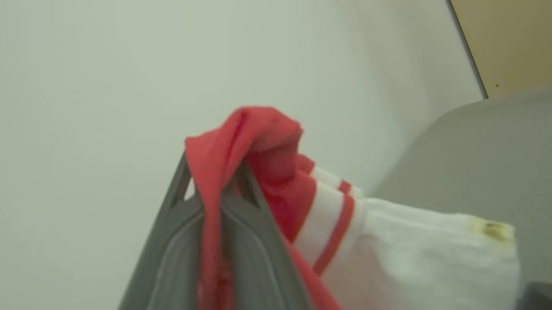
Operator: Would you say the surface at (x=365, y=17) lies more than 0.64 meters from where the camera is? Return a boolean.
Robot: True
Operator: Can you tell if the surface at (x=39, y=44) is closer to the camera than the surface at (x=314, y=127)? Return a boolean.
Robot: True
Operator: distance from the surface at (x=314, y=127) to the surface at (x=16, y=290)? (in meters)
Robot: 0.616 meters.
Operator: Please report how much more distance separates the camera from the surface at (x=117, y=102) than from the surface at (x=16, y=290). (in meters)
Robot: 0.112 meters.
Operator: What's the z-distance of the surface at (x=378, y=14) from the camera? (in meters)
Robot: 1.065 meters.
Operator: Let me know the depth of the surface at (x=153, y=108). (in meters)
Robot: 0.586 meters.
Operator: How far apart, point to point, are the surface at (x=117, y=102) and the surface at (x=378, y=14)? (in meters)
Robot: 0.815 meters.
